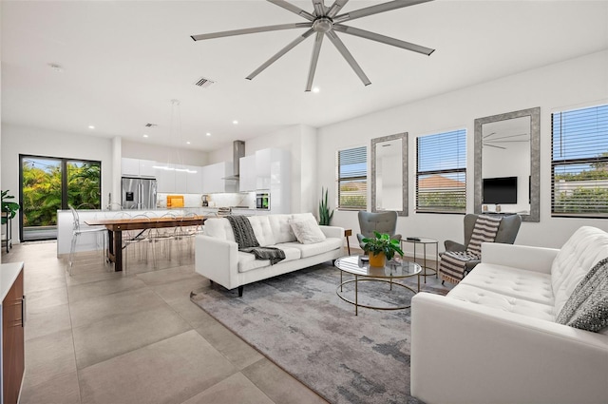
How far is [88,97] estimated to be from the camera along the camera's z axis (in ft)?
15.4

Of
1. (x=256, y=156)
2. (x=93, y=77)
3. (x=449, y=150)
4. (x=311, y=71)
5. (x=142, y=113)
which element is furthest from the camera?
(x=256, y=156)

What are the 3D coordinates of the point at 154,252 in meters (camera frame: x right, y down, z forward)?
(-3.01, 1.01, 5.44)

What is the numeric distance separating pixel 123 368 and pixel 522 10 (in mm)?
4472

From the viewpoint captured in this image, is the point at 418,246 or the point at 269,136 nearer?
the point at 418,246

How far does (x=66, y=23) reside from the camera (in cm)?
274

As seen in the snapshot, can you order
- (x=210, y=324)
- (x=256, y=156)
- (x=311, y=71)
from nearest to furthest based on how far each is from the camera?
(x=210, y=324)
(x=311, y=71)
(x=256, y=156)

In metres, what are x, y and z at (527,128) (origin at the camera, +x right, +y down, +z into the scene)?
(3.22, -1.05, 3.88)

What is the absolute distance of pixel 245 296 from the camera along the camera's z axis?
9.68ft

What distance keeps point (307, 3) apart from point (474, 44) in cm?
205

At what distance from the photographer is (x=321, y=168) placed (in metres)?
6.69

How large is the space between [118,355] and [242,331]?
0.84 meters

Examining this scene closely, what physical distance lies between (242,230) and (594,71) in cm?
490

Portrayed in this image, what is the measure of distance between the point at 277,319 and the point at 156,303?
132cm

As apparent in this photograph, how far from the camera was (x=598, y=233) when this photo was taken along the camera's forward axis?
74.8 inches

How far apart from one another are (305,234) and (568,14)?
3.73 m

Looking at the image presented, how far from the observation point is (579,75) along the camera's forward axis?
3.50m

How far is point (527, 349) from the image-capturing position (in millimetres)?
1056

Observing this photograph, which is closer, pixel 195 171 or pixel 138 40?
pixel 138 40

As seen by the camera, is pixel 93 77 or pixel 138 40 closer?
pixel 138 40

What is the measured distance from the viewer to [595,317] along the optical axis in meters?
0.99

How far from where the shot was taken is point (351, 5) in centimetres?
262

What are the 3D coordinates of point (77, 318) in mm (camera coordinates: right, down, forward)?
(-2021, 1042, 2408)
